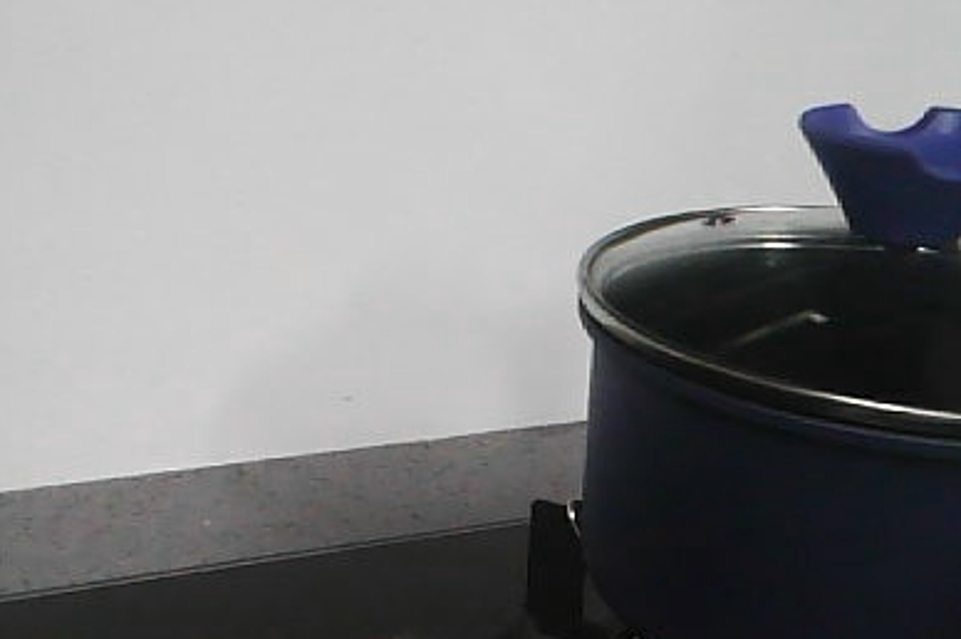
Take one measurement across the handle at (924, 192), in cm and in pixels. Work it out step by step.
Real size ~ 3.8 cm
Edge pixels: (923, 246), (926, 110)
Size in pixels = sqrt((926 - 923)**2 + (246 - 110)**2) = 136 px
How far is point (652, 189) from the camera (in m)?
0.593
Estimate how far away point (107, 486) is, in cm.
54.2
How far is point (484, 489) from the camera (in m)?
0.552
